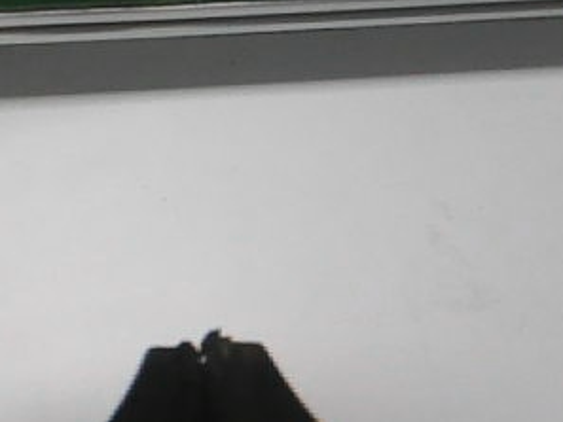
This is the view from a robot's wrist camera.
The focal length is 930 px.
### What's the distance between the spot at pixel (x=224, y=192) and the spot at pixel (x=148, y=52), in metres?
Somewhere around 0.055 metres.

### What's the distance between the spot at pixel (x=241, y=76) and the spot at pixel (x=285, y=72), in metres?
Somewhere around 0.015 metres.

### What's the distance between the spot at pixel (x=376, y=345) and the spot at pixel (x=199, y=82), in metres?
Somewhere around 0.105 metres.

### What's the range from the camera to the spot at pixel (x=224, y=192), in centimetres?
31.0 centimetres.

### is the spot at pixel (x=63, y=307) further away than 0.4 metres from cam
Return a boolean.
false

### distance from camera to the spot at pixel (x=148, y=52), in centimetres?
About 31.4 centimetres.

